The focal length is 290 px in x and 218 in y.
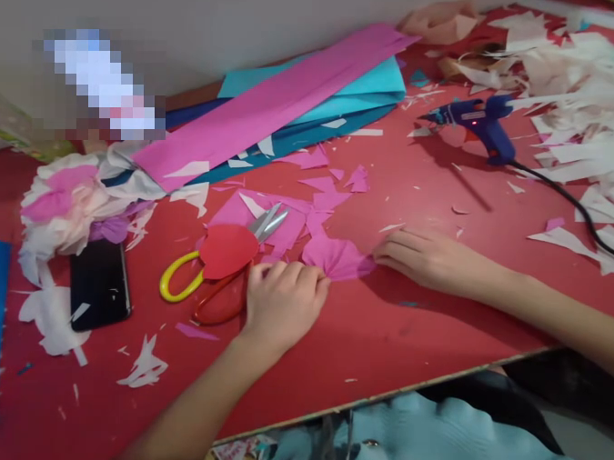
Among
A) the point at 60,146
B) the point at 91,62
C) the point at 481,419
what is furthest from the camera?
the point at 60,146

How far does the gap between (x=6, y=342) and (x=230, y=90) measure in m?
0.562

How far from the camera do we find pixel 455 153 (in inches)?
16.00

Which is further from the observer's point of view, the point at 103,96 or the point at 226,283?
the point at 103,96

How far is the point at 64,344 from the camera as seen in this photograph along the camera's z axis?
1.031 ft

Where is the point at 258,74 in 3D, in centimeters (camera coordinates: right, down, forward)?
(-8.5, -36.1, 49.6)

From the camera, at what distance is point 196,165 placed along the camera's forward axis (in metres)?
0.415

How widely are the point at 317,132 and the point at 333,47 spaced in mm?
194

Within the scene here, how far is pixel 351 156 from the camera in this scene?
0.413 meters

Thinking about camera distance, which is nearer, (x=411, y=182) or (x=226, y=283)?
(x=226, y=283)

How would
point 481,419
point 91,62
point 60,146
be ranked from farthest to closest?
1. point 60,146
2. point 91,62
3. point 481,419

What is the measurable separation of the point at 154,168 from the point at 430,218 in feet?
1.296

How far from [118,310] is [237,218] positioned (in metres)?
0.209

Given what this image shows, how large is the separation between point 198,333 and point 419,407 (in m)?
0.277

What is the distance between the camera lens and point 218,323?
12.44 inches

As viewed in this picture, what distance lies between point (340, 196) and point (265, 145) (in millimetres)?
160

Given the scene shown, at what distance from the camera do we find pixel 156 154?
0.419 m

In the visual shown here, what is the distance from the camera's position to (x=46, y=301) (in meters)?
0.340

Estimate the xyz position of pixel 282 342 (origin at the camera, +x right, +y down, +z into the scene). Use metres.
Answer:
(-0.023, 0.137, 0.262)

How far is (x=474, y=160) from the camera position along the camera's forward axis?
400 millimetres

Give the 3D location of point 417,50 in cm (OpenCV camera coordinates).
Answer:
(19.1, -41.5, 51.8)

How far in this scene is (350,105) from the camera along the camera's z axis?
43.7 centimetres

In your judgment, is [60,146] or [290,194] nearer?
[290,194]
